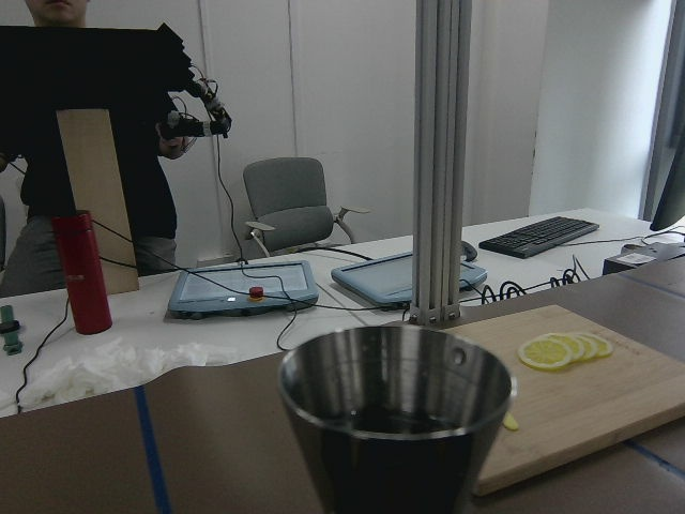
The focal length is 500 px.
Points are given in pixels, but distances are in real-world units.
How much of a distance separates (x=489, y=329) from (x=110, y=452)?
1.488ft

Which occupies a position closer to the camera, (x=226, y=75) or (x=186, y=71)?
(x=186, y=71)

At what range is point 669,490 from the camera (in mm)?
403

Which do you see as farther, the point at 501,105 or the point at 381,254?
the point at 501,105

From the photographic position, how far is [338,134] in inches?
104.72

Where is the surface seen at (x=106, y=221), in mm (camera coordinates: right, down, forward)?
(-503, -82, 1058)

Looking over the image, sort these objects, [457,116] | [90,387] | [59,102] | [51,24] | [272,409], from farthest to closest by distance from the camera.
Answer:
[51,24], [59,102], [90,387], [457,116], [272,409]

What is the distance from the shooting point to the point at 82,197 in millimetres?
1026

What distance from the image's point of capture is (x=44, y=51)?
0.92m

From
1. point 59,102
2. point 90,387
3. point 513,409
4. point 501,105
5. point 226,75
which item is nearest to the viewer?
point 513,409

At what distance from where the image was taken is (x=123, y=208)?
106.5 cm

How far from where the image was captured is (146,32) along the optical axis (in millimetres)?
981

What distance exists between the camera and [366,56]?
261.3 centimetres

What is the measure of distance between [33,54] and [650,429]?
110.8 centimetres

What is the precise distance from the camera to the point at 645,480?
415mm

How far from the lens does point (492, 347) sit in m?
0.60

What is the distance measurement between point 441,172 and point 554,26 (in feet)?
6.74

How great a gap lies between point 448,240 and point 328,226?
1843 mm

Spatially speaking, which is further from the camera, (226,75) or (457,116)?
(226,75)

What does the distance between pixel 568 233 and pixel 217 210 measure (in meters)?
1.65

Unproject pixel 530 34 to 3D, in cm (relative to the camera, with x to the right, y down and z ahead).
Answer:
(86.5, -104.0, 229.6)

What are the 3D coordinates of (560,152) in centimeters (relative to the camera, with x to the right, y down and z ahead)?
(107.8, -53.2, 247.0)

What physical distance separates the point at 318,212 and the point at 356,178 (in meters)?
0.44
